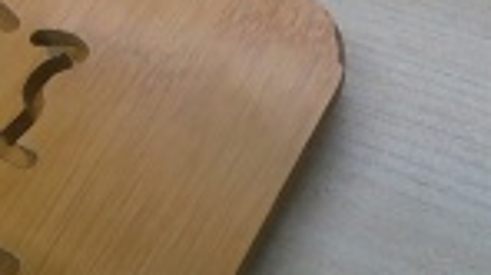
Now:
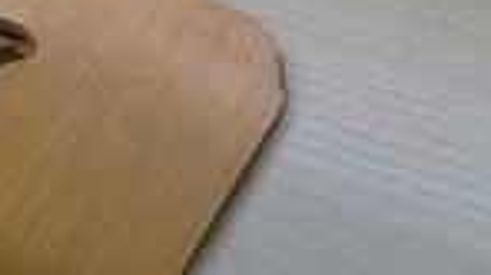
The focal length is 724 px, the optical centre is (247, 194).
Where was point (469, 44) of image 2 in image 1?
out of view
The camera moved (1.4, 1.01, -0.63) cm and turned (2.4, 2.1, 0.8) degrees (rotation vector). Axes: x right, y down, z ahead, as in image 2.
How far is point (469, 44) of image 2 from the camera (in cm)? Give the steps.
Same point in image 1: out of view, so can't triangulate
Depth ≈ 12.4 cm
